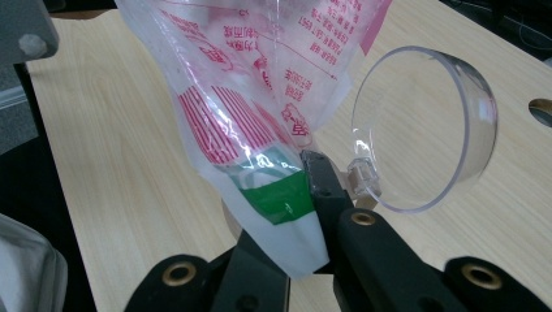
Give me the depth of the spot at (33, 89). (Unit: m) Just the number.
0.35
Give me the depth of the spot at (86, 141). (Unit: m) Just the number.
0.30
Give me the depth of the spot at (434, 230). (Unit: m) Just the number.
0.26
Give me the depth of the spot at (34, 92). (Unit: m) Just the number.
0.35
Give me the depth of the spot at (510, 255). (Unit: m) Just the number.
0.25
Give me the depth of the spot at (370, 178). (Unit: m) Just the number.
0.17
